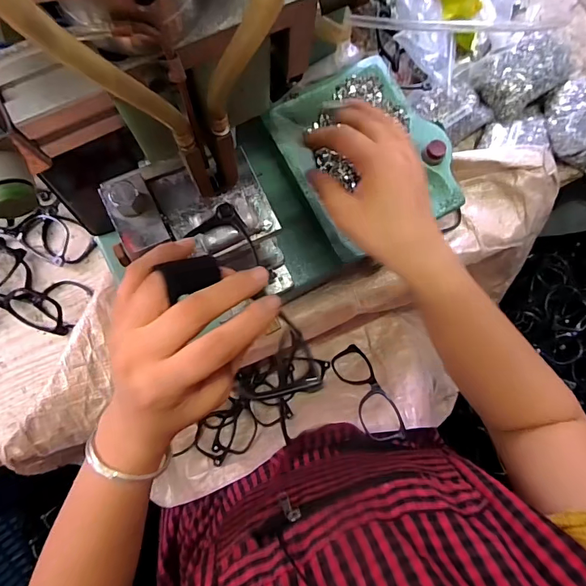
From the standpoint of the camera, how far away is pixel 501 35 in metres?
0.564

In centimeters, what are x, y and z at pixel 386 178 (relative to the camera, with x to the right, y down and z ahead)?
(7.2, -8.8, 31.3)

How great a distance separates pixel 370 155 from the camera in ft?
1.041

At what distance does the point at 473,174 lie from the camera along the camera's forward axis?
52.2cm

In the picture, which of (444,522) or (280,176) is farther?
(280,176)

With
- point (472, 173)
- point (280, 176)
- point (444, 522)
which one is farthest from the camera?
point (472, 173)

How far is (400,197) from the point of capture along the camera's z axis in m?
0.310

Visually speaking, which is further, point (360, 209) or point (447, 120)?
point (447, 120)

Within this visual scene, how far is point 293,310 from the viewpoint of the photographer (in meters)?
0.472

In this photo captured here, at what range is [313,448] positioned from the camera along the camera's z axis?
1.624ft

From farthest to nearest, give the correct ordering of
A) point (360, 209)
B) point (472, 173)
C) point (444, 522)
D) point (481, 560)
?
point (472, 173)
point (360, 209)
point (444, 522)
point (481, 560)

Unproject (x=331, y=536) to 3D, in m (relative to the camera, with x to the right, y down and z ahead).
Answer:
(0.027, 0.172, 0.288)

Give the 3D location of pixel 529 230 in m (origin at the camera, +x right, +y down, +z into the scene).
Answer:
(0.310, -0.081, 0.535)

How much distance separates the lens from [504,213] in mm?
524

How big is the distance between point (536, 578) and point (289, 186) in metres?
0.401

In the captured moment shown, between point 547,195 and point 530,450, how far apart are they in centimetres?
35.0

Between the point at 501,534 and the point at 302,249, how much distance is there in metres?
0.315

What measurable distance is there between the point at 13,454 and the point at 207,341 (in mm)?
354

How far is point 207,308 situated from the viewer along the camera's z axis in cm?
24.0

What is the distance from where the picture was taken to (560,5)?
66.4 centimetres

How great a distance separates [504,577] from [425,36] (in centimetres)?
55.1

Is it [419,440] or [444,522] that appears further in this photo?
[419,440]

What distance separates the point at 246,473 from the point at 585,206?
878mm
